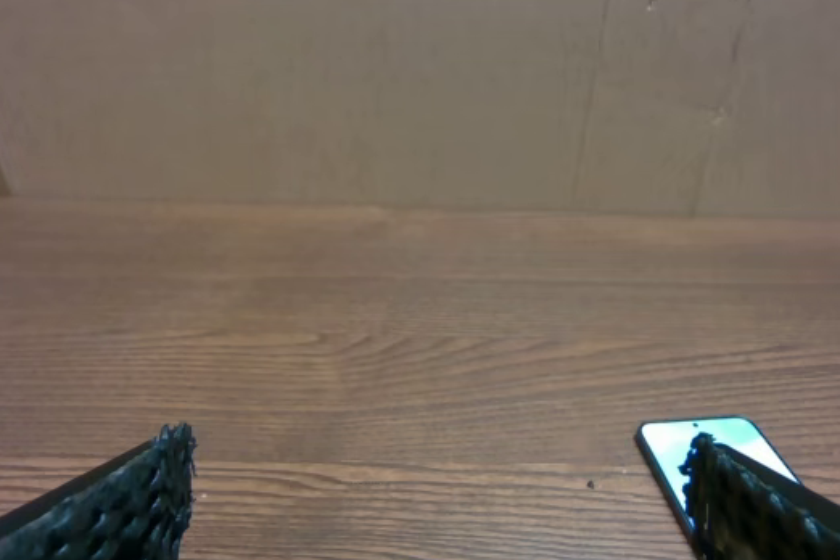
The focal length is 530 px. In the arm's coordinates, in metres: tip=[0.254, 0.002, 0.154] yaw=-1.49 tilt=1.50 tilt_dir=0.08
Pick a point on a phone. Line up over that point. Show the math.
Phone: pixel (663, 438)
Where the gripper would land: below the image
Offset right in the image ≈ 0.138 m
Offset up in the image ≈ 0.157 m
Image right, in the arm's axes = (cos(yaw), sin(yaw)) = (cos(-1.49), sin(-1.49)) = (0.081, -0.997)
Image up, in the arm's axes = (-sin(yaw), cos(yaw)) = (0.997, 0.081)
Move = offset right × image right + offset up × image up = 0.138 × (0.081, -0.997) + 0.157 × (0.997, 0.081) = (0.168, -0.125) m
Goal = tip + move = (0.254, 0.002) + (0.168, -0.125) = (0.422, -0.123) m
Distance to move = √(0.168² + (-0.125)²) = 0.209 m
Already lined up (within 0.02 m)? 0.209 ≥ 0.02, so no
